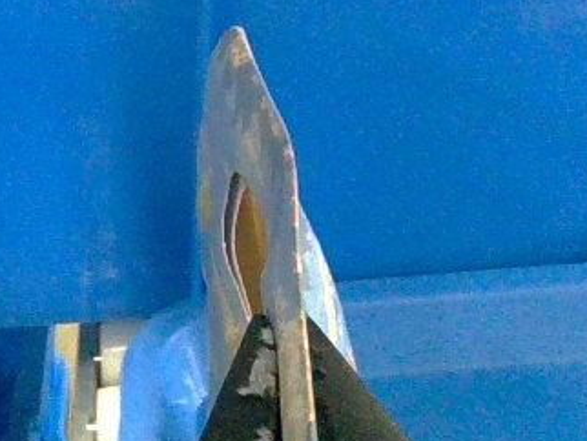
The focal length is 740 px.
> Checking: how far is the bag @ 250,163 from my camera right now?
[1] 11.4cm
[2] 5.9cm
1
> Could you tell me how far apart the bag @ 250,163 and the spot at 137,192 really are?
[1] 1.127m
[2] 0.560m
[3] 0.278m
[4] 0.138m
4
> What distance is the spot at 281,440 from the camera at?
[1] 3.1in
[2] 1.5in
1
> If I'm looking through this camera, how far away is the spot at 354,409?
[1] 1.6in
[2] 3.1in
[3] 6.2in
2
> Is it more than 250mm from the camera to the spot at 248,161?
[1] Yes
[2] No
2
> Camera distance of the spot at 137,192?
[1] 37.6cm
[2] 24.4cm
2
